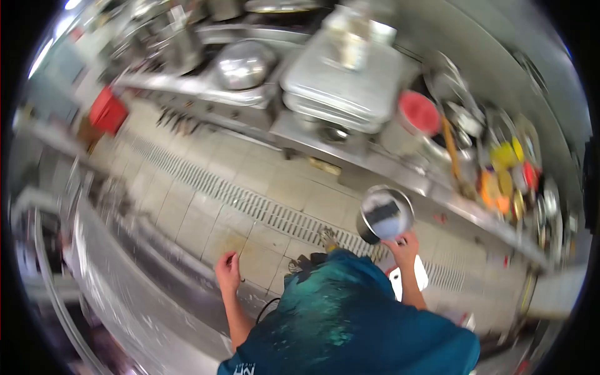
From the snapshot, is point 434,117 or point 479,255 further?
point 479,255

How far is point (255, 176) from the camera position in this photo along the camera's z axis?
1481mm

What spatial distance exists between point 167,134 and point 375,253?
2198mm

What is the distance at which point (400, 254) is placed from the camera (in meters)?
0.462

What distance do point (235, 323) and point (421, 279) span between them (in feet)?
3.567

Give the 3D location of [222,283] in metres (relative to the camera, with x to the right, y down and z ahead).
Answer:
(-0.213, 0.258, 0.426)

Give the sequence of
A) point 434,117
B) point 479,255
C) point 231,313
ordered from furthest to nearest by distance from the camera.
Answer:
point 479,255, point 434,117, point 231,313

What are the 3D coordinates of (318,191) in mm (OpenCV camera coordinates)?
(113, 47, 1464)

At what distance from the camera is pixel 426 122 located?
1.714 ft

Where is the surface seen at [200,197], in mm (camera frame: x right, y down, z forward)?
(-886, 104, 1479)

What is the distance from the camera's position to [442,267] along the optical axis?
1268 mm

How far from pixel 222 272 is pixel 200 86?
79.8 centimetres

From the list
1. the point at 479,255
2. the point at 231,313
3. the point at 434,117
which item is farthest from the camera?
the point at 479,255

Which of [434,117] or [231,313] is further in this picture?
[434,117]

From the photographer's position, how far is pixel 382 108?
0.530 metres

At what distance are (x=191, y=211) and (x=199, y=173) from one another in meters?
0.342

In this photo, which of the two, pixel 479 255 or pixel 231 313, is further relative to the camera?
pixel 479 255

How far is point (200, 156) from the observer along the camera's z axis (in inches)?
60.43

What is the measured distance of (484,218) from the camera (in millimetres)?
600

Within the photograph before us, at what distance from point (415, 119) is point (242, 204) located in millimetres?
1306

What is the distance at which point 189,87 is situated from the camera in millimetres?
744

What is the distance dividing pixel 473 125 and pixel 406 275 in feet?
2.165

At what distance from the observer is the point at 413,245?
45.7 centimetres
